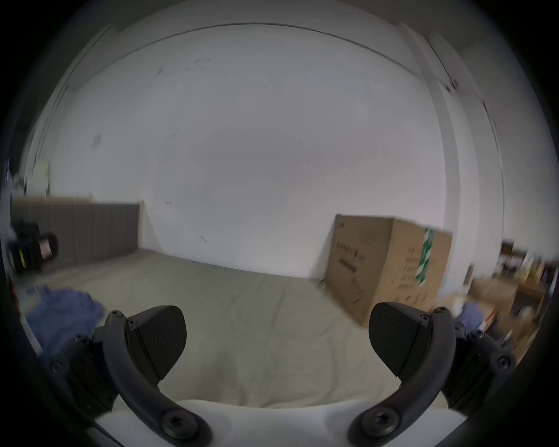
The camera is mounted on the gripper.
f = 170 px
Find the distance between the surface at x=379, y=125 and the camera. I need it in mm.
1114 millimetres
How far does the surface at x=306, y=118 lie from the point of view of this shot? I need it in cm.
108.6 centimetres
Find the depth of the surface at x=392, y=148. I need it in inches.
44.7 inches
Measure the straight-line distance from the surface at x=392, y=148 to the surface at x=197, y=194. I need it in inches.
64.4 inches
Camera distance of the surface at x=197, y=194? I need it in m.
1.077 metres
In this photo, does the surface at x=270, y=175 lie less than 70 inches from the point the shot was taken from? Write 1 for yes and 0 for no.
1
